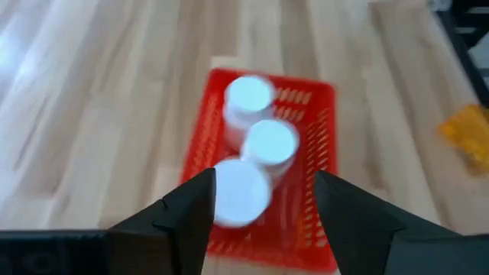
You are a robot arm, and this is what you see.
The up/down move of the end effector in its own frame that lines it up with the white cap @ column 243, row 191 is 3.2 cm down.
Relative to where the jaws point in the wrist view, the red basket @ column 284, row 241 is 9.9 cm down.
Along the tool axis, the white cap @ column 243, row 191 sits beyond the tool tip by 4.4 cm.
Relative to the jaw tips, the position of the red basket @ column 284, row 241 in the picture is lower.
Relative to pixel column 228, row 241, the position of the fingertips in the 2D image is higher.
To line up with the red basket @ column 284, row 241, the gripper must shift right.
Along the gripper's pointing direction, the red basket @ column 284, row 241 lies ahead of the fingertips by 7.3 cm.
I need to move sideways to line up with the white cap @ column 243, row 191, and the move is 1.2 cm to the left.
